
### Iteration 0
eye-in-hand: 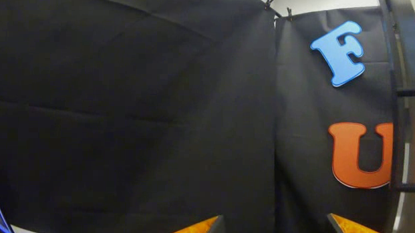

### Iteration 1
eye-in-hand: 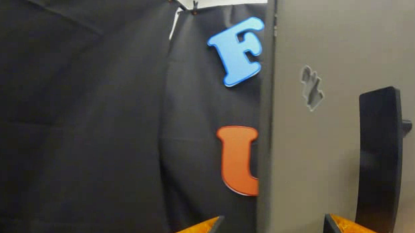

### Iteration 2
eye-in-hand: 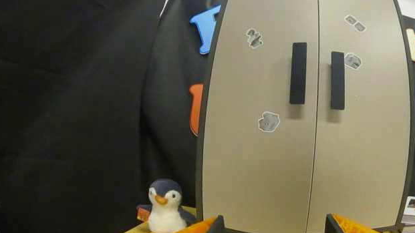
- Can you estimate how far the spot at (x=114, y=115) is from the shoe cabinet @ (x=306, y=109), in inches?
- 30.0 inches
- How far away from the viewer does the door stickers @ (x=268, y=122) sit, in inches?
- 15.7 inches
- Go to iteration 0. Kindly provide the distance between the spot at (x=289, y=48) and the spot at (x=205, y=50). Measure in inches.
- 18.4 inches
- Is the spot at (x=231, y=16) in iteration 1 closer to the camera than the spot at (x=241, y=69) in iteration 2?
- no
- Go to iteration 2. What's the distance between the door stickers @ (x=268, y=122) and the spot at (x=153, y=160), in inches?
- 30.0 inches
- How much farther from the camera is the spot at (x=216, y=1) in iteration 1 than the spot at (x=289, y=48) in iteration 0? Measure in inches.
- 20.3 inches
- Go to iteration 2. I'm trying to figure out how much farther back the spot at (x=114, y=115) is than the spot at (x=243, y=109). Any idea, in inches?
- 16.5 inches
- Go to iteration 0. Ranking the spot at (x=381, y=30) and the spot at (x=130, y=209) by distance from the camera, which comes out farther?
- the spot at (x=381, y=30)
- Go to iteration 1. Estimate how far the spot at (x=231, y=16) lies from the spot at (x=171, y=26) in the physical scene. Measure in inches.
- 11.8 inches
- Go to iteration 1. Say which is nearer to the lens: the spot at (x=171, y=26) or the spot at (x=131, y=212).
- the spot at (x=131, y=212)
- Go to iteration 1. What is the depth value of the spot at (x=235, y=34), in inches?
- 35.3 inches
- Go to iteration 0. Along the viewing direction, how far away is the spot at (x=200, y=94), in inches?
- 26.1 inches
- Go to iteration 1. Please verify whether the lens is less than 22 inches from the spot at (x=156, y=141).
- no
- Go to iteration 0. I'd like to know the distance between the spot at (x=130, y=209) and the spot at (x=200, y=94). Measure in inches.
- 17.1 inches
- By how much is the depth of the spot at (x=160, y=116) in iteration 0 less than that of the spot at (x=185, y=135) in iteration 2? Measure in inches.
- 16.1 inches
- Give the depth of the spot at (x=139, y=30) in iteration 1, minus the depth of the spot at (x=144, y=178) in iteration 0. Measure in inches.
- 7.5 inches
